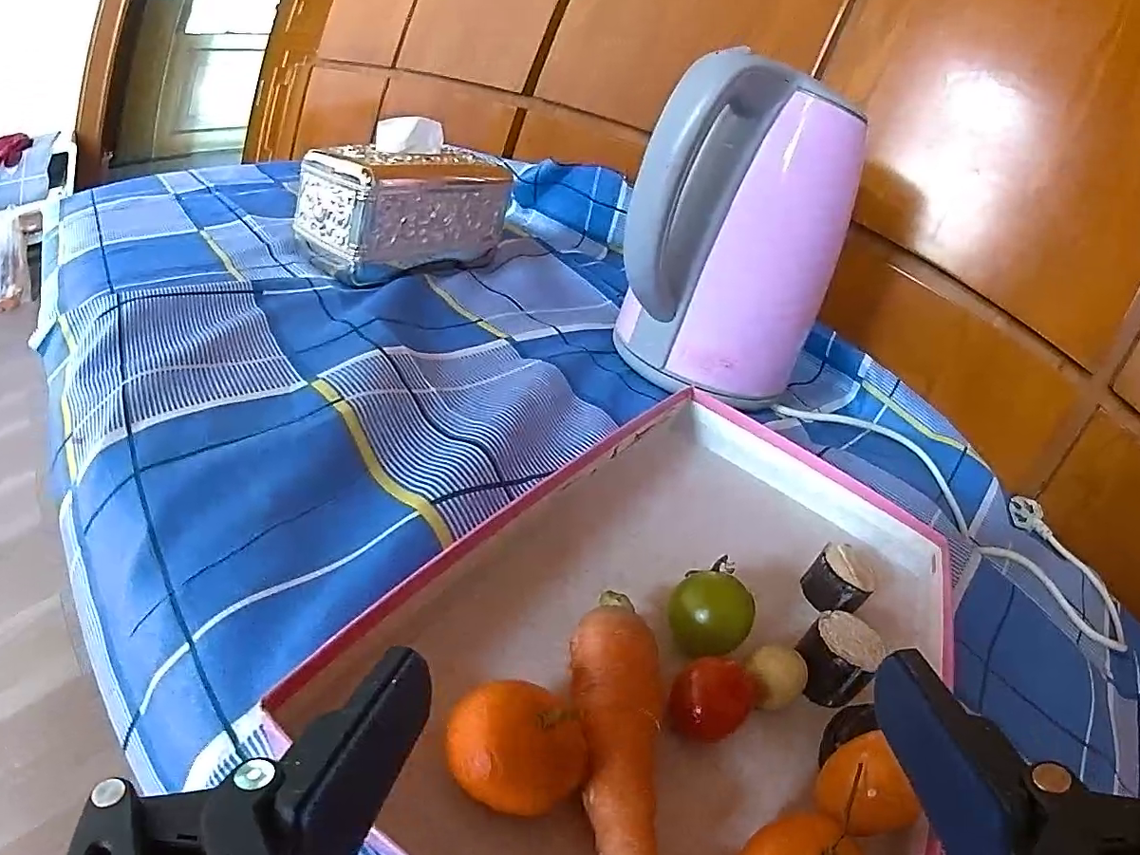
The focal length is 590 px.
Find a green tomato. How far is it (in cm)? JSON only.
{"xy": [711, 610], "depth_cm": 21.3}
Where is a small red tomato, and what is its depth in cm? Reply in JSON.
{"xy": [711, 704], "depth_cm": 18.3}
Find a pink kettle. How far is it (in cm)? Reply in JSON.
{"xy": [748, 177], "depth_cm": 33.3}
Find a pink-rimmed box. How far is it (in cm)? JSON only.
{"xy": [695, 481], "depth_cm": 33.0}
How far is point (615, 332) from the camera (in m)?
0.447
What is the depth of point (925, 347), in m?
0.523
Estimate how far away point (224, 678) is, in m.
0.145
